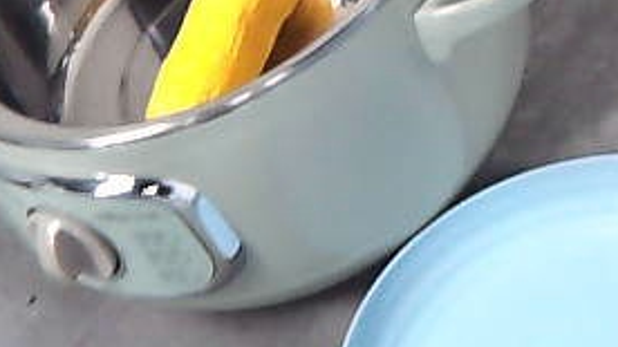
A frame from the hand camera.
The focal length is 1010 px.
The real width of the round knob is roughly 4 cm.
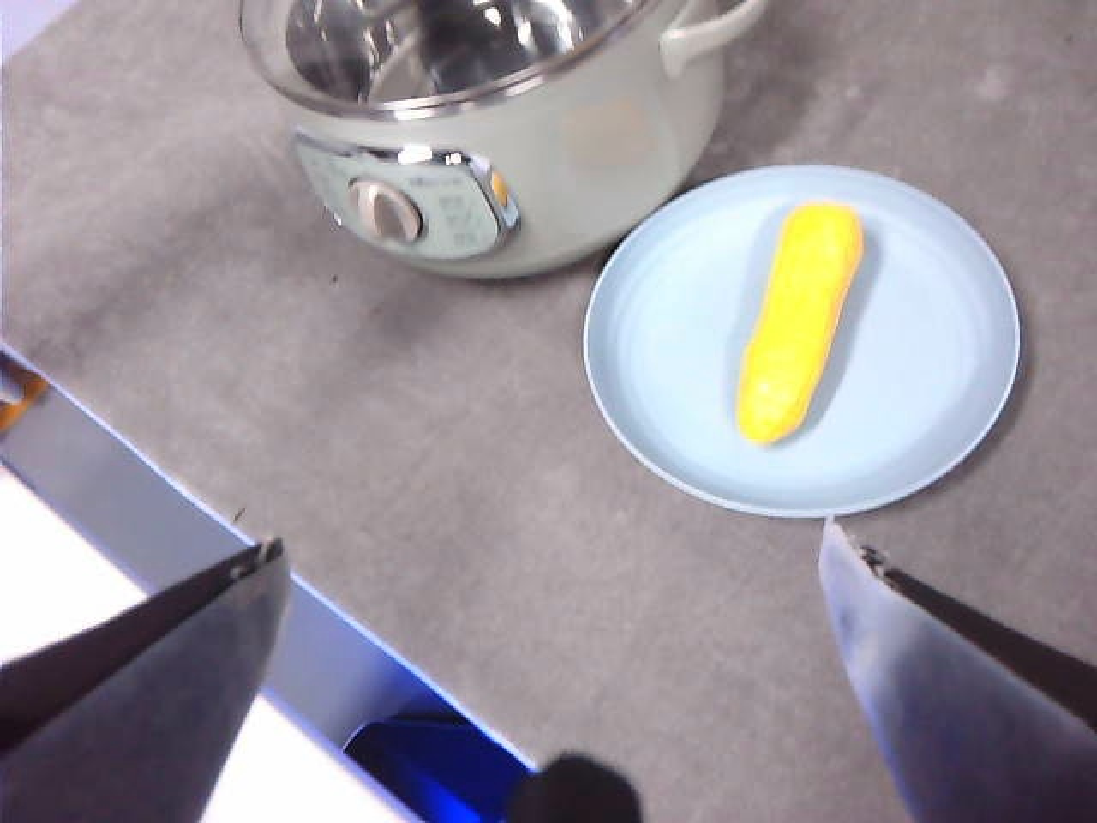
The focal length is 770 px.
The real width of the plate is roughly 20 cm.
